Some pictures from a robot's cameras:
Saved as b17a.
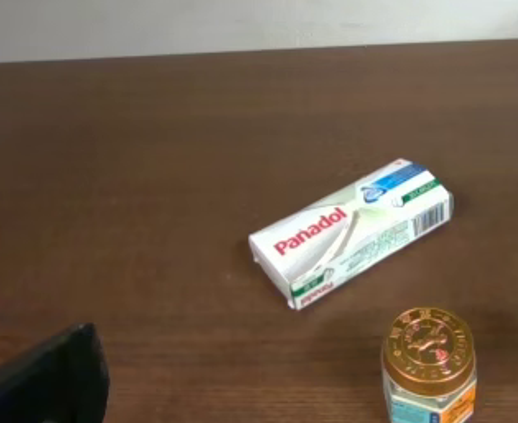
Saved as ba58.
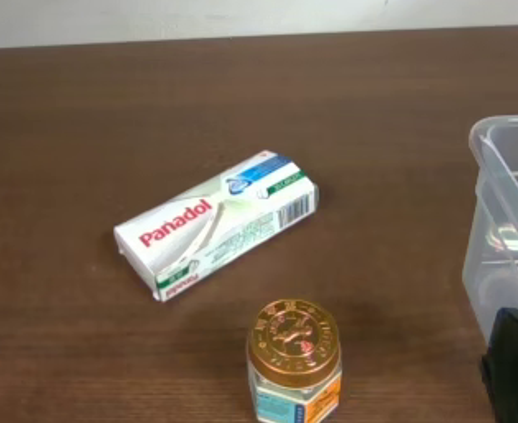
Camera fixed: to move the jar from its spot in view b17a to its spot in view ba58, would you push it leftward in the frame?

yes

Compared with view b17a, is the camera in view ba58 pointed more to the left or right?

right

